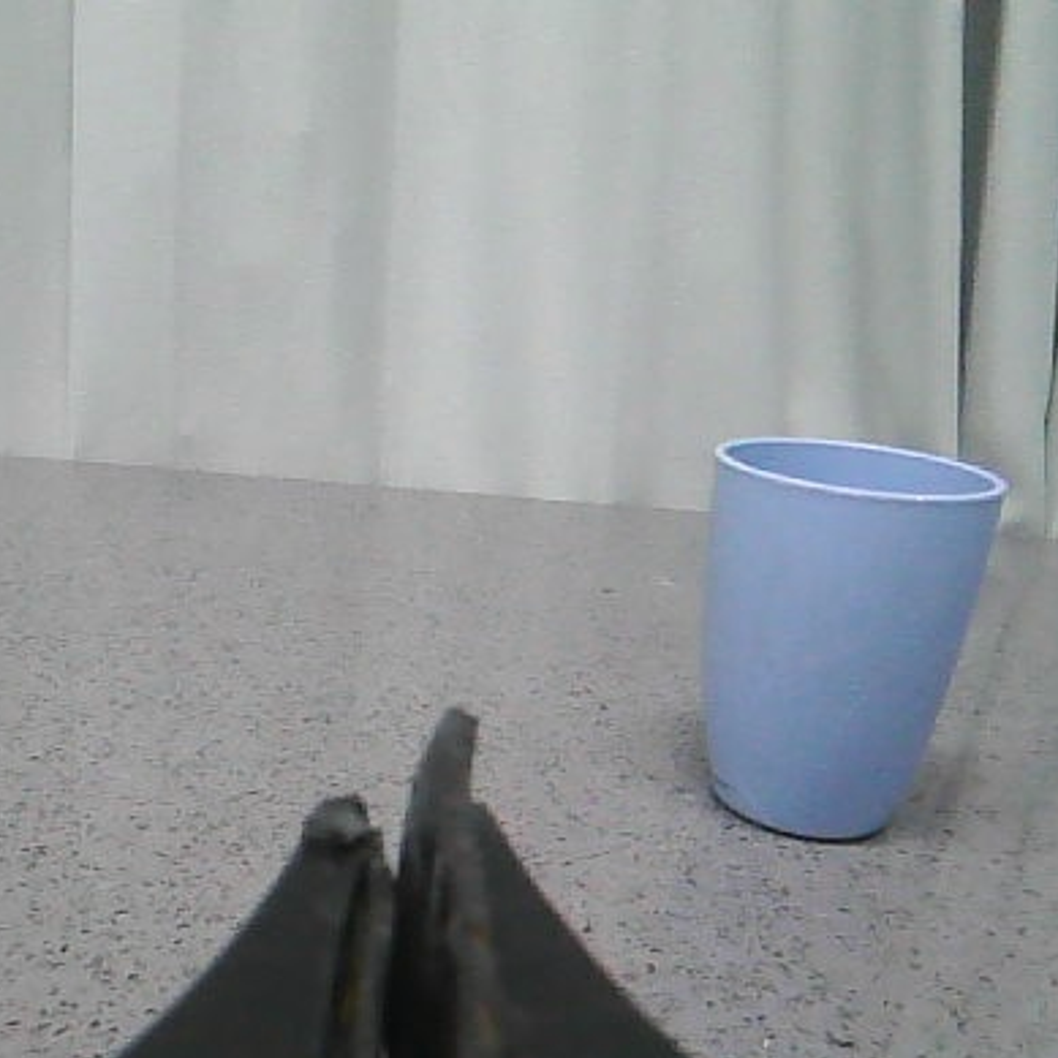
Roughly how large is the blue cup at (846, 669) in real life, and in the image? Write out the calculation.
Actual size ≈ 12.0 cm
Edges: (833, 838), (864, 445)
Apparent size = sqrt((864 - 833)^2 + (838 - 445)^2) = 394 px
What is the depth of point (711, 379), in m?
0.773
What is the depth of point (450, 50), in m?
0.726
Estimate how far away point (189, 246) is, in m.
0.756
